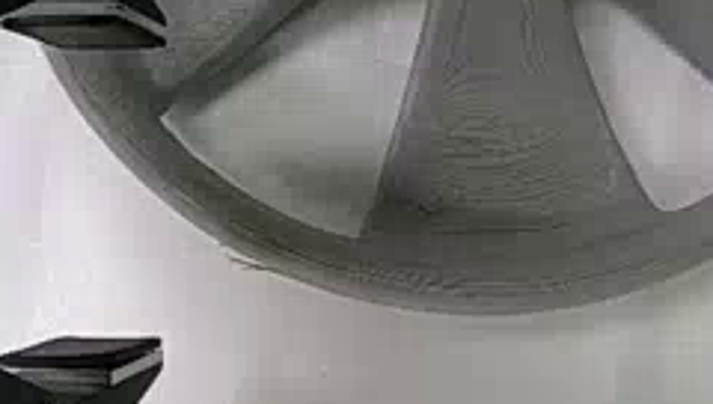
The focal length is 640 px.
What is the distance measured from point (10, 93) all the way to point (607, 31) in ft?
0.71

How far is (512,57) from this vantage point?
194 millimetres

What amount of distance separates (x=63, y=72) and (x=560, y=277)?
0.15 meters

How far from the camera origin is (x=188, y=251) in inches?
9.13

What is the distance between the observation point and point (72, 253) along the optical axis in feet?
0.78

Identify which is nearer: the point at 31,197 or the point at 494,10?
the point at 494,10

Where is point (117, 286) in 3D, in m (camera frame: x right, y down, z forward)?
(-0.081, 0.029, 0.234)

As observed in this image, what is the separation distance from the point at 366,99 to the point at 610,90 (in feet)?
0.28

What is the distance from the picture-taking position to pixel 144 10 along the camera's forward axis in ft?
0.47

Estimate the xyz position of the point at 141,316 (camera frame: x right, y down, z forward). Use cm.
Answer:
(-7.3, 3.9, 23.2)

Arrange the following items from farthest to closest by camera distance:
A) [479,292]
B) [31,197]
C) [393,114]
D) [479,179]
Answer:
[31,197] > [393,114] > [479,179] > [479,292]

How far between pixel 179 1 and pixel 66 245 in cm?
9.4

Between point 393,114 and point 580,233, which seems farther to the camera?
point 393,114

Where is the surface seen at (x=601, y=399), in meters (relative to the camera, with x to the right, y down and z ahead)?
(0.083, 0.067, 0.208)

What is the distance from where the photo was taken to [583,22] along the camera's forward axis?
0.720 feet

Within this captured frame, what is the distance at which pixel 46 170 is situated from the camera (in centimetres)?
24.2

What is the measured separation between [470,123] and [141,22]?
99 millimetres

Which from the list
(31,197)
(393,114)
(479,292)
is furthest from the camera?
(31,197)

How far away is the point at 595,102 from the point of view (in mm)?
194

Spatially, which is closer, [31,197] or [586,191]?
[586,191]

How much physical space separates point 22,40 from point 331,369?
164mm

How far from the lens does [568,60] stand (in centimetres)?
19.2

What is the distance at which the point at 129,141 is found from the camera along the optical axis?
186 millimetres
